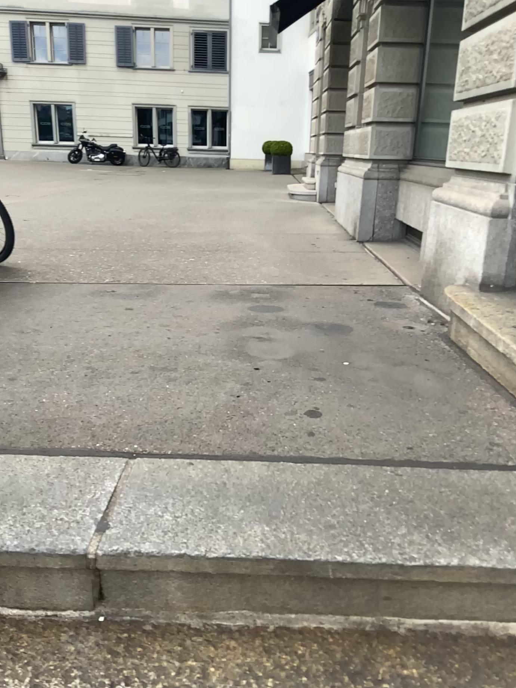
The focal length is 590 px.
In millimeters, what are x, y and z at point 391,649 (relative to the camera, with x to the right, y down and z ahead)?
(247, 565, 1098)

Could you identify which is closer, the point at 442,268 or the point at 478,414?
the point at 478,414

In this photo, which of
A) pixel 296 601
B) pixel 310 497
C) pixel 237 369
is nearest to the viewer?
pixel 296 601

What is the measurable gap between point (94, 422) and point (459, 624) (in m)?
0.99

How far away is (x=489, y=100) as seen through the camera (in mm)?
2459

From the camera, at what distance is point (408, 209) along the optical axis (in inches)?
184

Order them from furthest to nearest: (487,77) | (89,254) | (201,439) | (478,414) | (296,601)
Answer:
(89,254)
(487,77)
(478,414)
(201,439)
(296,601)

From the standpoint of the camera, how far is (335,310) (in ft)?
9.81

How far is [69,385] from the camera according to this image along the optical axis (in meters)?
1.84

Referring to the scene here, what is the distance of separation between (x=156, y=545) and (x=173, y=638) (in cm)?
18

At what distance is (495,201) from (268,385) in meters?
1.27

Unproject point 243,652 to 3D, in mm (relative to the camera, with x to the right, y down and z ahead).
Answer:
(-27, 565, 1088)

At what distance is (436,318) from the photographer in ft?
9.17

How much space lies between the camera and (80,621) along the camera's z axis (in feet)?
3.73

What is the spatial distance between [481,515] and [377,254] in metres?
3.87

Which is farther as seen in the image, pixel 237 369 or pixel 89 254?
pixel 89 254

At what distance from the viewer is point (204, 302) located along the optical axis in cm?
316

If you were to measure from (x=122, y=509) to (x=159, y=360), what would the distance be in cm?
96

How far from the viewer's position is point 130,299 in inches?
127

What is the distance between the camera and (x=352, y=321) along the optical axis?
2.76 m

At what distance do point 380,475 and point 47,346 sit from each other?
1.45 meters

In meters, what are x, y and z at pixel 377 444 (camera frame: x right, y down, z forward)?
(0.31, 0.26, 1.51)
